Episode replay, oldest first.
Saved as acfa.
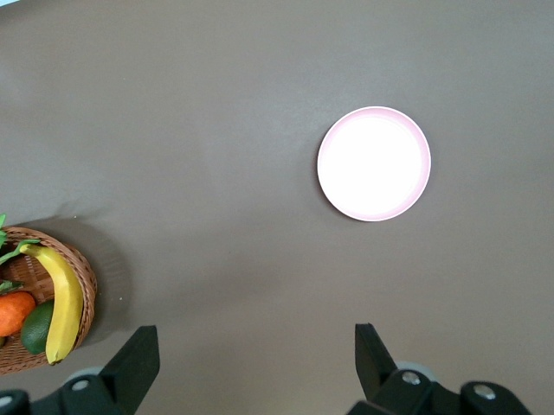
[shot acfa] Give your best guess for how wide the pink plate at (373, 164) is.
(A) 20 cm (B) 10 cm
(A) 20 cm
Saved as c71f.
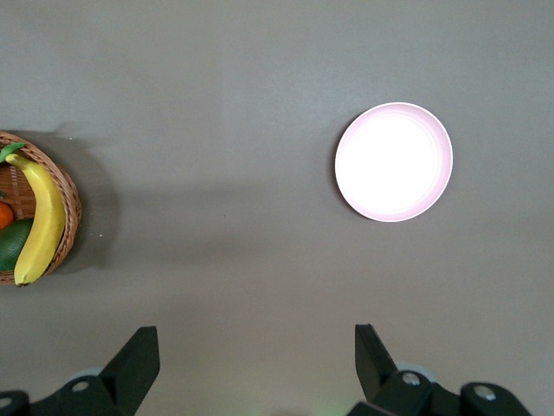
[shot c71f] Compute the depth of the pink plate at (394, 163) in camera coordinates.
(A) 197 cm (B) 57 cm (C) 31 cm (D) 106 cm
(B) 57 cm
